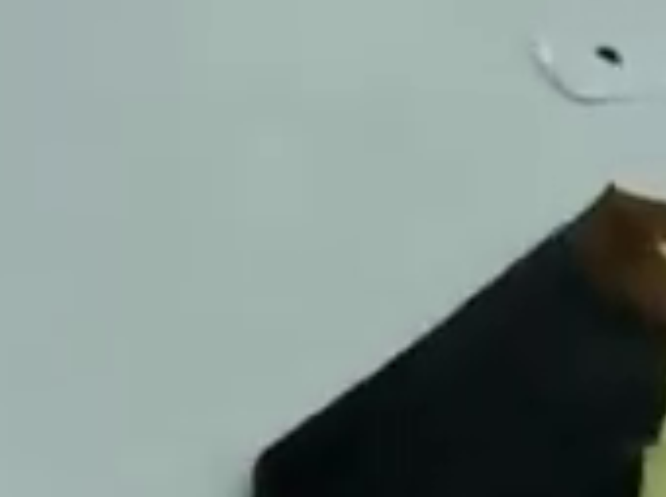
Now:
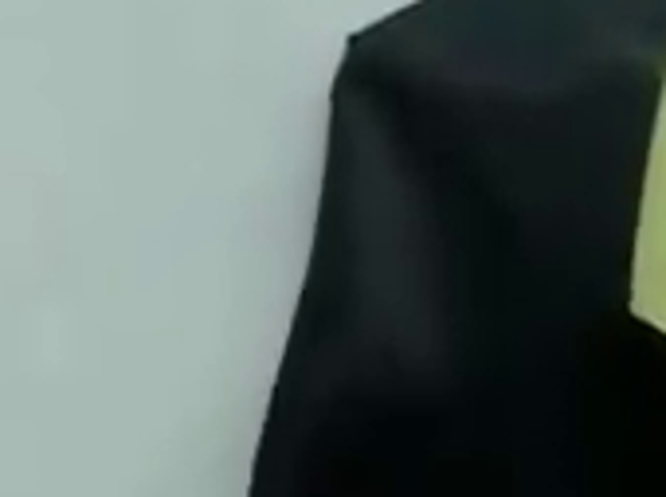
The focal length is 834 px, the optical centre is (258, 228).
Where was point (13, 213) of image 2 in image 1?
out of view
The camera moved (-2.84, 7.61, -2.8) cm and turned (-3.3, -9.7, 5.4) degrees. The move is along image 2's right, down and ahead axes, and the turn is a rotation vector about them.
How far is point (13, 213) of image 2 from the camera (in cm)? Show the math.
Match in image 1: out of view, so can't triangulate
Estimated depth ≈ 18.9 cm
